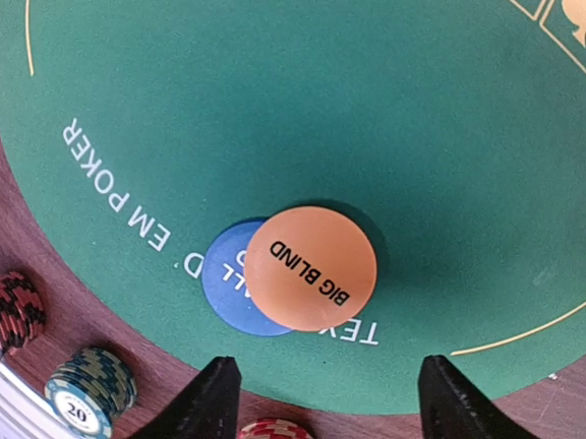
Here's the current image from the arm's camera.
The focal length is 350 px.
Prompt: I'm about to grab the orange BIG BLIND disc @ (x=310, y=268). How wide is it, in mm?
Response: 48 mm

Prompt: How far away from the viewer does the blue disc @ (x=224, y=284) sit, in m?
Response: 0.128 m

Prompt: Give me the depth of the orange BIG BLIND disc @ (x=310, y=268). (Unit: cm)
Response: 12.3 cm

